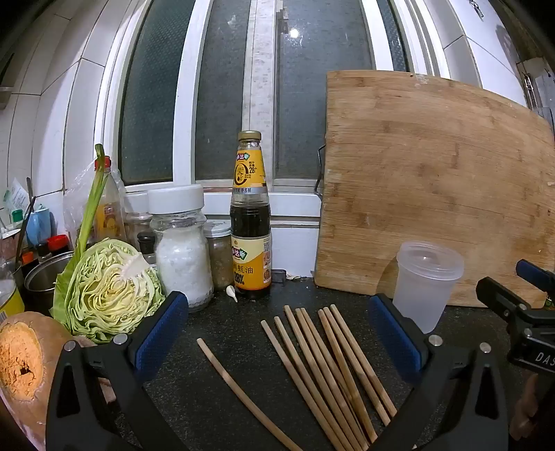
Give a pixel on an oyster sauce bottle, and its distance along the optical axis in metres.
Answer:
[250, 222], 0.287 metres

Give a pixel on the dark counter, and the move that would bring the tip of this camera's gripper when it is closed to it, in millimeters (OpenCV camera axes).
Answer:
(229,350), offset (-52, 100, 81)

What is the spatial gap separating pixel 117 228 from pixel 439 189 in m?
0.558

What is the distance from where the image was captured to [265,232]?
0.300 m

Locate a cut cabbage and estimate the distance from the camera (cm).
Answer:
(108,291), 19.5 cm

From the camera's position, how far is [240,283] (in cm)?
31.4

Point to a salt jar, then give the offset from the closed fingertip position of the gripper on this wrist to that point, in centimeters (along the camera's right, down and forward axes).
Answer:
(182, 250), offset (-11.6, -1.2, 11.8)

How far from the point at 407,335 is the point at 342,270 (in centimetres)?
27.3

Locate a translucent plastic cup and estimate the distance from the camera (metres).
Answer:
(428, 281), 0.188 metres

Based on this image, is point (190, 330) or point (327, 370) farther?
point (190, 330)

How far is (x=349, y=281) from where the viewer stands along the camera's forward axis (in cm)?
32.6

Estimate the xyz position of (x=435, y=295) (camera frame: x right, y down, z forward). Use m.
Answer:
(0.185, 0.074, 0.188)

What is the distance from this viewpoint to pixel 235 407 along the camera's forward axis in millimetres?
140

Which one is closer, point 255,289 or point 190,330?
point 190,330

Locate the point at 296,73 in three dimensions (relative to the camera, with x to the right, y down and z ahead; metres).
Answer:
(0.038, -0.297, 0.320)

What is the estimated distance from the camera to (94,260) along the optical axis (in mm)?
196

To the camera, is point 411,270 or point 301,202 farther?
point 301,202

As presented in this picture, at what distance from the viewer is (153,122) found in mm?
372

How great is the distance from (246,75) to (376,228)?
1.159 ft

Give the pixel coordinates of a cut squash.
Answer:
(21,357)

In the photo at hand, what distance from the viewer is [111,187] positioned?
31.9cm

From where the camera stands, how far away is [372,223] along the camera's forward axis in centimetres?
30.2

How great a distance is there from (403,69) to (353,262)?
48.5cm
